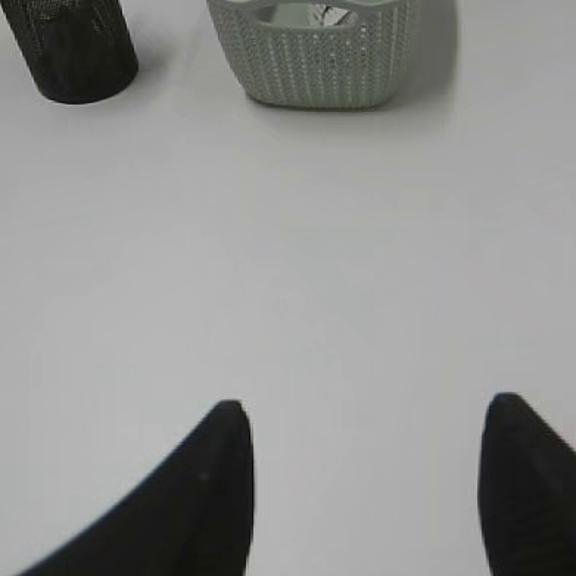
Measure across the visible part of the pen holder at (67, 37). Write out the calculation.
True size: about 7.5 cm
Edges: (20, 47), (122, 13)
Apparent size = sqrt((122 - 20)^2 + (47 - 13)^2) = 108 px
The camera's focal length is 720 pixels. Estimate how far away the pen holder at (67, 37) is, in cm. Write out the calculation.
Distance from the camera = focal length * true size / apparent size = 720 * 7.5 / 108 = 50.0 cm
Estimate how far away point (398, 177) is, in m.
0.482
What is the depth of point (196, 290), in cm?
42.7
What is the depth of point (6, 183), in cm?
48.8
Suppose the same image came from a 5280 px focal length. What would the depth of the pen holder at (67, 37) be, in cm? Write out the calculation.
Distance from the camera = focal length * true size / apparent size = 5280 * 7.5 / 108 = 366.7 cm
